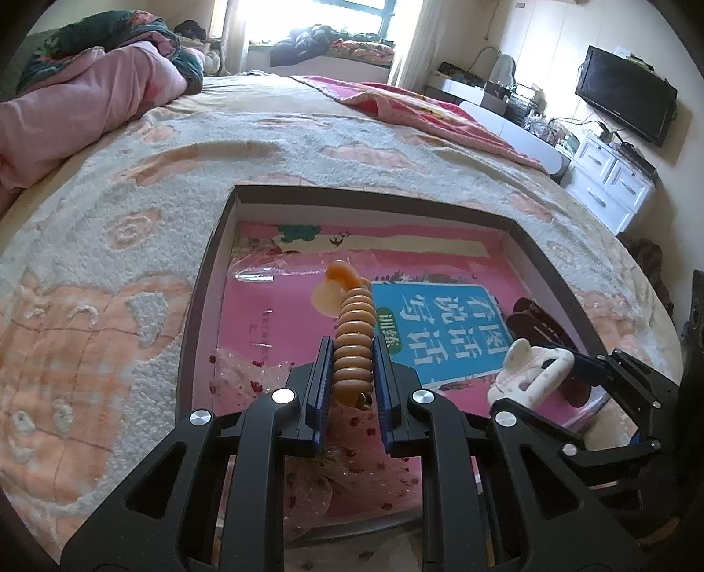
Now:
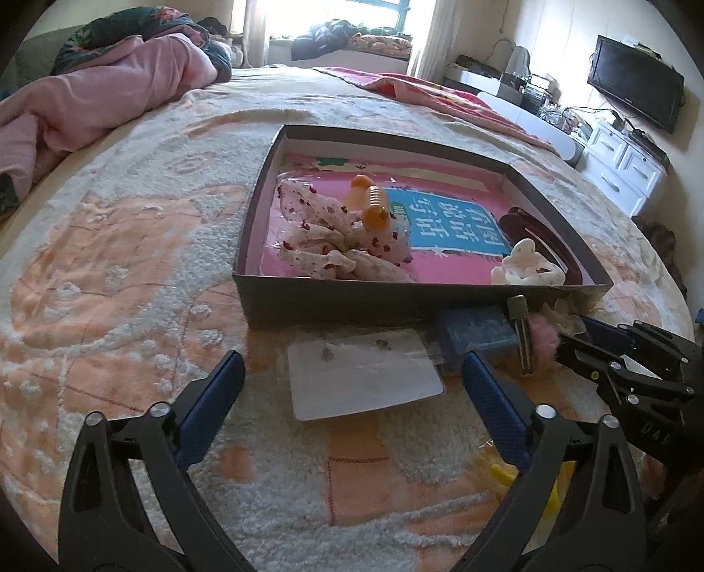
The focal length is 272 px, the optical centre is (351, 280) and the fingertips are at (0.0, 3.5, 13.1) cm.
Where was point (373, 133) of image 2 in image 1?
[351, 191]
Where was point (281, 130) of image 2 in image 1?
[233, 192]
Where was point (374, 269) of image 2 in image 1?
[353, 485]
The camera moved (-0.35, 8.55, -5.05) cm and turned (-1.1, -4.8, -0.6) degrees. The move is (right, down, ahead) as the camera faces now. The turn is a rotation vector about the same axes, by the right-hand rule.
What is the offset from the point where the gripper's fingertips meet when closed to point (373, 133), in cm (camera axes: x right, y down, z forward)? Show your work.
Same point in image 1: (351, 191)
Lens distortion: too large to triangulate
Estimated depth ≈ 27.6 cm
Right of the camera ≈ 2.5 cm
Down from the camera ≈ -16.7 cm
From the fingertips = (right, down, depth) - fingertips = (2.5, -16.7, 27.6) - (0.0, 3.5, 13.1) = (2.5, -20.2, 14.5) cm
Between the fingers? no
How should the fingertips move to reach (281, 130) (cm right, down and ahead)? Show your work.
Same point in image 1: (233, 192)
Lens distortion: too large to triangulate
Estimated depth ≈ 24.0 cm
Right of the camera ≈ -7.1 cm
Down from the camera ≈ -15.2 cm
From the fingertips = (right, down, depth) - fingertips = (-7.1, -15.2, 24.0) - (0.0, 3.5, 13.1) = (-7.1, -18.7, 10.9) cm
Between the fingers? no
